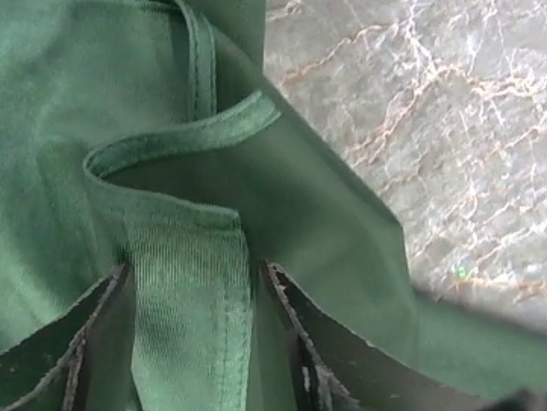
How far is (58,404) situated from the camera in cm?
7.0

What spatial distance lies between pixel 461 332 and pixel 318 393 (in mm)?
146

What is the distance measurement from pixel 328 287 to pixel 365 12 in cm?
7.9

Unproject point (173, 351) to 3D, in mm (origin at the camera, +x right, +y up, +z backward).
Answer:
(-26, -37, -151)

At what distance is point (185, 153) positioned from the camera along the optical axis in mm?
147

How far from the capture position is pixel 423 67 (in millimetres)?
184

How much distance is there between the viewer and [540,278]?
0.717 feet

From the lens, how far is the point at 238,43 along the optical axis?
16.3 centimetres

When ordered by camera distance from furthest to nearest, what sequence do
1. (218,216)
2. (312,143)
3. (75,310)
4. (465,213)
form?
1. (465,213)
2. (312,143)
3. (218,216)
4. (75,310)

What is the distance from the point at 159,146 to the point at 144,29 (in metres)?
0.03

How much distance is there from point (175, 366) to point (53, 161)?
62 millimetres

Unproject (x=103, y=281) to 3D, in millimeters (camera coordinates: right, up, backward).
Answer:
(-38, -17, -130)

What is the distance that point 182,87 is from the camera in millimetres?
158

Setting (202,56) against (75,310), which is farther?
(202,56)

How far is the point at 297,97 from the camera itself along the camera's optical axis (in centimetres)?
17.5

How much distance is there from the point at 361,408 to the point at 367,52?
0.13m

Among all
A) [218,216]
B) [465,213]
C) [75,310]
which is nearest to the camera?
[75,310]

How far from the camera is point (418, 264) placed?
0.667 feet

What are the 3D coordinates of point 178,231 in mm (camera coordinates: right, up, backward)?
(-23, -6, -141)

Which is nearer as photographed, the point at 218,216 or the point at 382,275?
the point at 218,216

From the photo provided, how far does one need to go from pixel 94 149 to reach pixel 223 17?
5.1 centimetres

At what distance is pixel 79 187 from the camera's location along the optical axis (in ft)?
0.49

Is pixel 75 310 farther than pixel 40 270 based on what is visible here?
No
